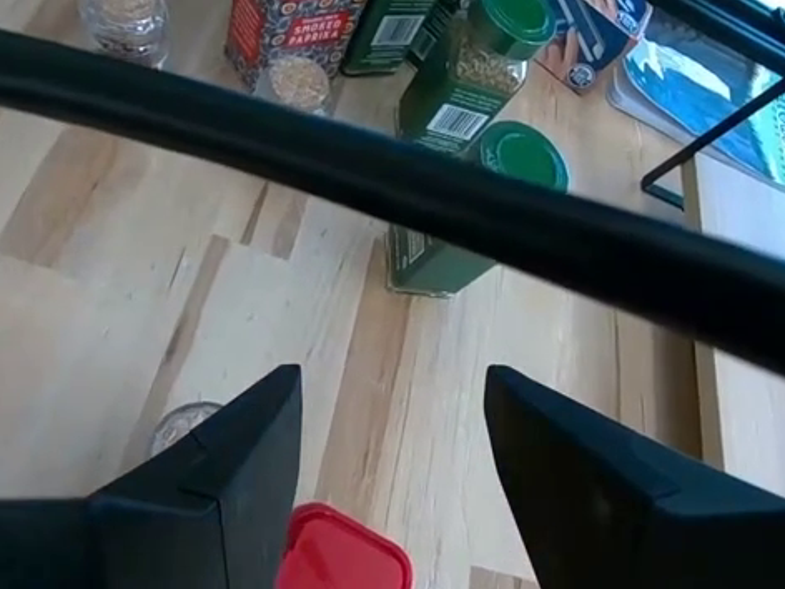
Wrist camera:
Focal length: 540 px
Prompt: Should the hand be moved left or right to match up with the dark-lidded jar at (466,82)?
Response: For the dark-lidded jar at (466,82), it's right.

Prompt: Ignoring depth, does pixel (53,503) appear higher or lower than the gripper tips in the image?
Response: Pixel (53,503) is lower in the image.

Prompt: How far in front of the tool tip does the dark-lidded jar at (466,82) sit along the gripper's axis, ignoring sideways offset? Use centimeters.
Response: The dark-lidded jar at (466,82): 20.5 cm.

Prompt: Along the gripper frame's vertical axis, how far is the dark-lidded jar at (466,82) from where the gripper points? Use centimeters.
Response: Move the gripper 6.2 cm up.

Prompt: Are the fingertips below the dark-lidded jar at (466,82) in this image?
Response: Yes.

